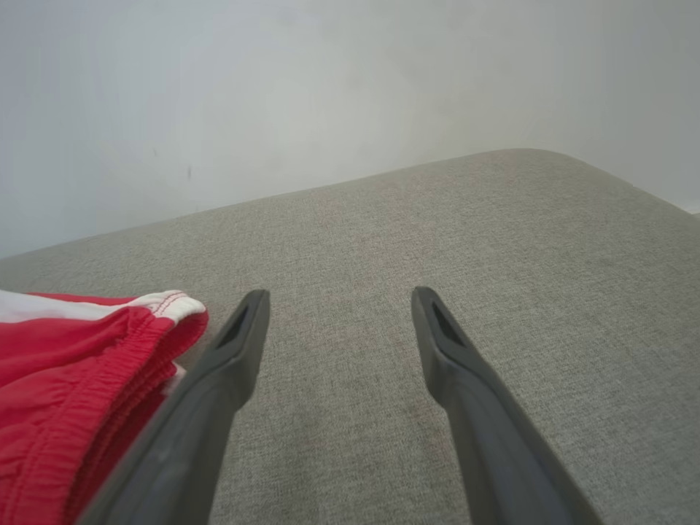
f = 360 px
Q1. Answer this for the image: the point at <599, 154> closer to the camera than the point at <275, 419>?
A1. no

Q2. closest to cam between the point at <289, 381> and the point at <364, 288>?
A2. I'd say the point at <289, 381>.

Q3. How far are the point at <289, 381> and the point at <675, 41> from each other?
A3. Roughly 27.2 in.

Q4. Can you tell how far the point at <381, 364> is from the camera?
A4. The camera is 6.6 in from the point at <381, 364>.

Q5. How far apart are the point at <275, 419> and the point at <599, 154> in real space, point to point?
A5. Just about 25.4 in.

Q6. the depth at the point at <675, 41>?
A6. The depth is 19.5 in.

